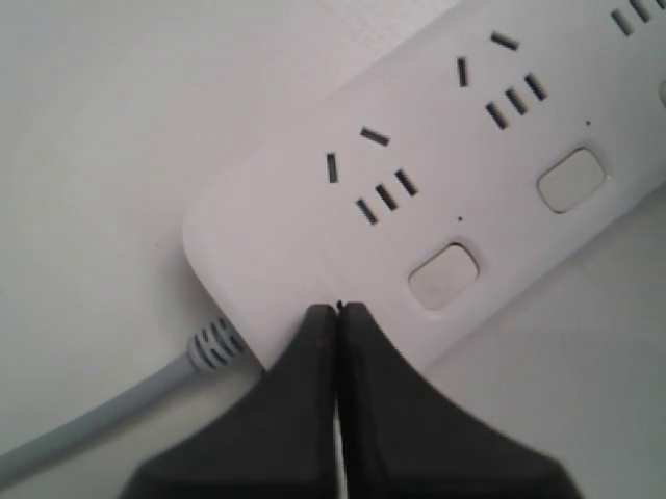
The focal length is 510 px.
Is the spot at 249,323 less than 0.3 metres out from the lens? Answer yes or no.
Yes.

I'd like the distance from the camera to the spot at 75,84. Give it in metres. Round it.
Looks like 0.15 metres.

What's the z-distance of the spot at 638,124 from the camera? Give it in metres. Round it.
Roughly 0.13 metres from the viewpoint.

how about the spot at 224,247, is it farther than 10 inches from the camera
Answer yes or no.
No.

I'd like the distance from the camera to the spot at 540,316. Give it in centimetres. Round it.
I'd estimate 16 centimetres.

